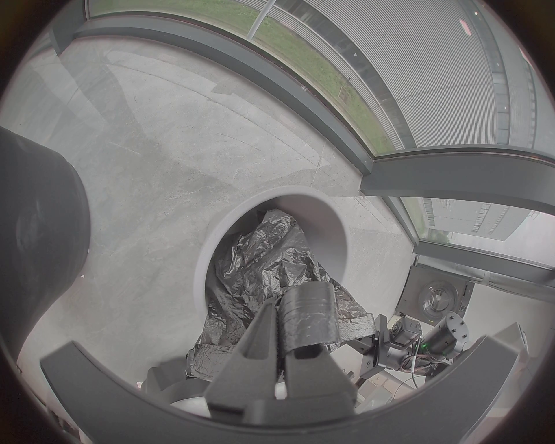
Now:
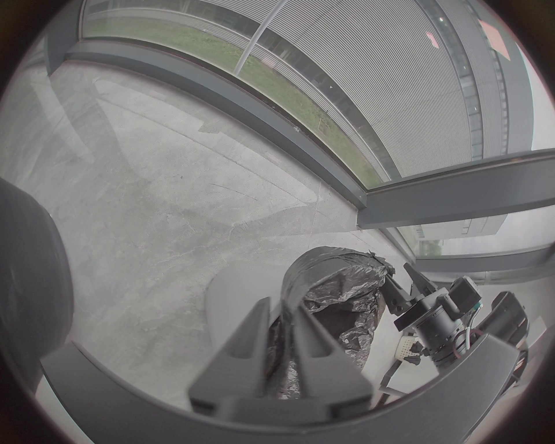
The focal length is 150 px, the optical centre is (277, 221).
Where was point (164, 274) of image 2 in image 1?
[173, 209]
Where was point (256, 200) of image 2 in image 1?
[259, 151]
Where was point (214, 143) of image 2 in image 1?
[223, 99]
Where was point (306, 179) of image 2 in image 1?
[311, 137]
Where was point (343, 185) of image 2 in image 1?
[348, 147]
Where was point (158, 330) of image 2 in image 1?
[164, 260]
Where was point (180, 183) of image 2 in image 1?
[191, 133]
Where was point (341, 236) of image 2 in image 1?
[342, 197]
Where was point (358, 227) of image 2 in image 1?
[361, 192]
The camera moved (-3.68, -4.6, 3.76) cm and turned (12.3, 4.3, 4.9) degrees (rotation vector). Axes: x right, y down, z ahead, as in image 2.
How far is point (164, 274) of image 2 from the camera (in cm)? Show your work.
Match in image 1: (173, 209)
Lens distortion: too large to triangulate
Depth ~ 23.5 cm
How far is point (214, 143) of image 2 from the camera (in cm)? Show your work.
Match in image 1: (223, 99)
Lens distortion: too large to triangulate
Depth ~ 30.5 cm
